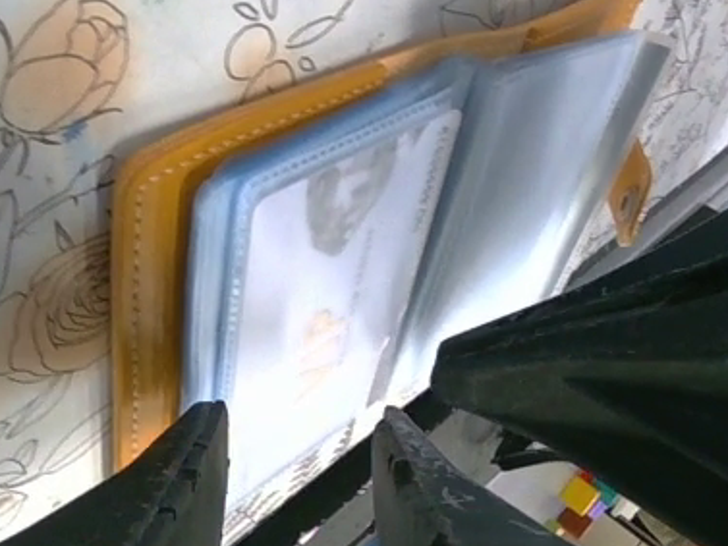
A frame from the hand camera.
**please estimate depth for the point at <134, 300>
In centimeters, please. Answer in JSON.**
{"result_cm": 13.1}

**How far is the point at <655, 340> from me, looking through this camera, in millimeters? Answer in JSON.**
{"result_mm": 163}

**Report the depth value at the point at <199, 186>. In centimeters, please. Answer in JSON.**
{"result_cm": 12.5}

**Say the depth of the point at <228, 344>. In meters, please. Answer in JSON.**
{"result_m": 0.144}

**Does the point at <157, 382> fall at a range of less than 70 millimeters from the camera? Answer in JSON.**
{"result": false}

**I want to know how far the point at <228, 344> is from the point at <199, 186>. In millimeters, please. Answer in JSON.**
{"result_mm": 32}

